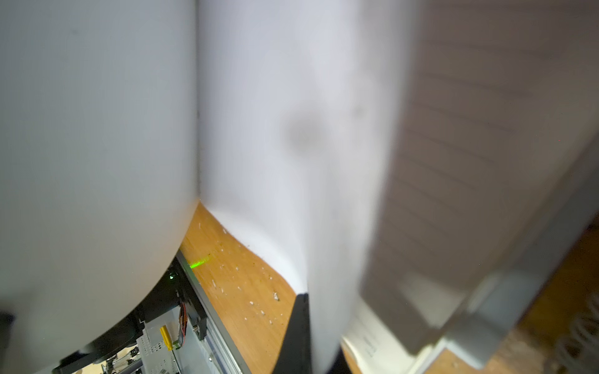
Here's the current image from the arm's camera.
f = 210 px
The spot at pixel (321, 298) is it farther from camera than the spot at pixel (178, 280)? True or false?

False.

Tell me the distance from the viewpoint to the spot at pixel (204, 307). Roughly is fine.

334 millimeters.

How far from the spot at pixel (321, 298) is the spot at pixel (219, 318)? Roughly is fine.

247 millimeters.

